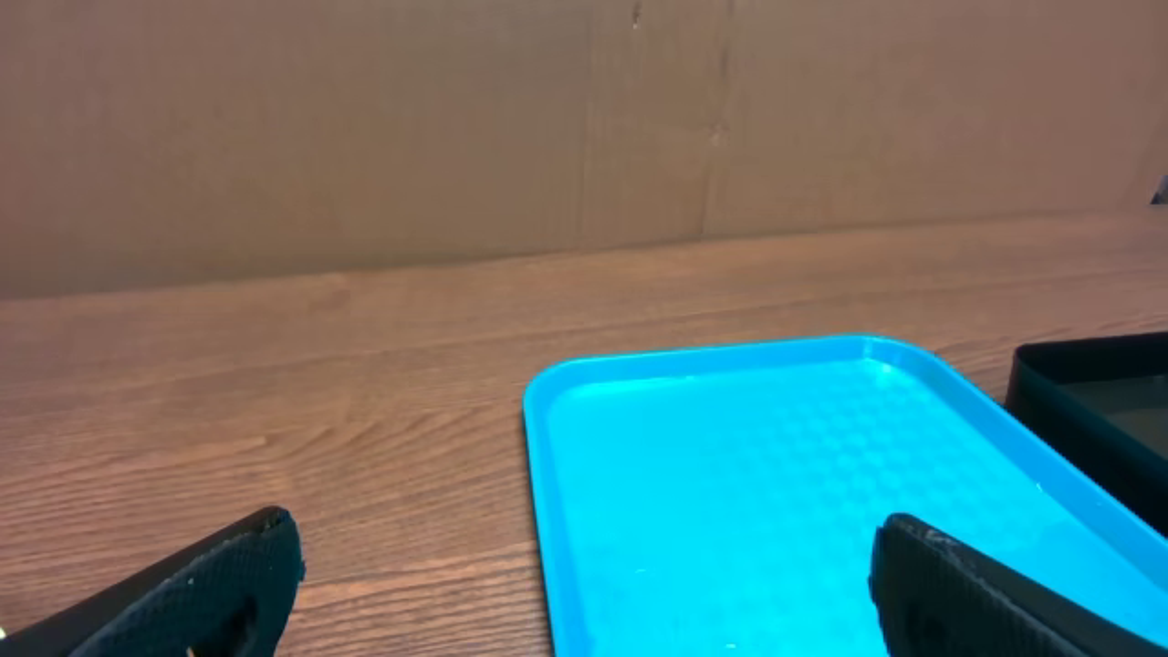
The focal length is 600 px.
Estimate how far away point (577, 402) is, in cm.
40.2
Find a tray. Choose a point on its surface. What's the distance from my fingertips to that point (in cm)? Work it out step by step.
Where the fingertips would meet: at (580, 540), depth: about 9.5 cm
Tray: at (732, 458), depth: about 35.5 cm
Ahead = object depth - fingertip depth = 35.5 - 9.5 = 26.0 cm
Right of the fingertips: about 8.9 cm
Down from the fingertips: about 4.3 cm
Total distance = sqrt(ahead^2 + right^2 + down^2) = sqrt(26.0^2 + 8.9^2 + 4.3^2) = 27.8 cm
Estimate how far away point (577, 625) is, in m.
0.258
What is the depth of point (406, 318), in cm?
50.3
